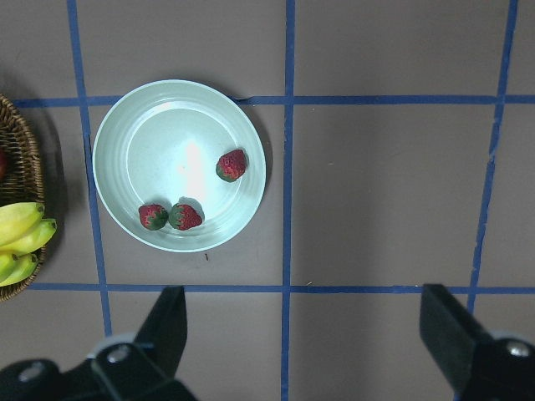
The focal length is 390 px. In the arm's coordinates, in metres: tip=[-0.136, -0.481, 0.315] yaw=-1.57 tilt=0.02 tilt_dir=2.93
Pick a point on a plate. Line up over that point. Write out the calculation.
Plate: at (162, 139)
Spot straight below the gripper: (290, 173)
Error right in the picture: about -0.148 m
Error up in the picture: about 0.043 m
Picture right, in the arm's axes = (cos(yaw), sin(yaw)) = (cos(-1.57), sin(-1.57)) = (0.001, -1.000)
Picture up, in the arm's axes = (-sin(yaw), cos(yaw)) = (1.000, 0.001)
Move = error right * picture right + error up * picture up = -0.148 * (0.001, -1.000) + 0.043 * (1.000, 0.001) = (0.043, 0.148) m
Goal = tip + move = (-0.136, -0.481) + (0.043, 0.148) = (-0.093, -0.333) m
Length of the move = sqrt(0.043^2 + 0.148^2) = 0.154 m
Lined up to begin with (within 0.02 m)? 0.154 >= 0.02, so no
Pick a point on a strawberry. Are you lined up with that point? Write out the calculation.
Strawberry: at (231, 164)
Spot straight below the gripper: (290, 173)
Error right in the picture: about -0.066 m
Error up in the picture: about 0.016 m
Picture right, in the arm's axes = (cos(yaw), sin(yaw)) = (cos(-1.57), sin(-1.57)) = (0.001, -1.000)
Picture up, in the arm's axes = (-sin(yaw), cos(yaw)) = (1.000, 0.001)
Move = error right * picture right + error up * picture up = -0.066 * (0.001, -1.000) + 0.016 * (1.000, 0.001) = (0.016, 0.066) m
Goal = tip + move = (-0.136, -0.481) + (0.016, 0.066) = (-0.120, -0.415) m
Length of the move = sqrt(0.016^2 + 0.066^2) = 0.068 m
Lined up (within 0.02 m)? 0.068 >= 0.02, so no
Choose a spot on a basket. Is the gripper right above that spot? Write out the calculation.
Basket: at (21, 185)
Spot straight below the gripper: (290, 173)
Error right in the picture: about -0.322 m
Error up in the picture: about -0.007 m
Picture right, in the arm's axes = (cos(yaw), sin(yaw)) = (cos(-1.57), sin(-1.57)) = (0.001, -1.000)
Picture up, in the arm's axes = (-sin(yaw), cos(yaw)) = (1.000, 0.001)
Move = error right * picture right + error up * picture up = -0.322 * (0.001, -1.000) + (-0.007) * (1.000, 0.001) = (-0.007, 0.322) m
Goal = tip + move = (-0.136, -0.481) + (-0.007, 0.322) = (-0.143, -0.159) m
Length of the move = sqrt((-0.007)^2 + 0.322^2) = 0.322 m
Lined up (within 0.02 m)? 0.322 >= 0.02, so no
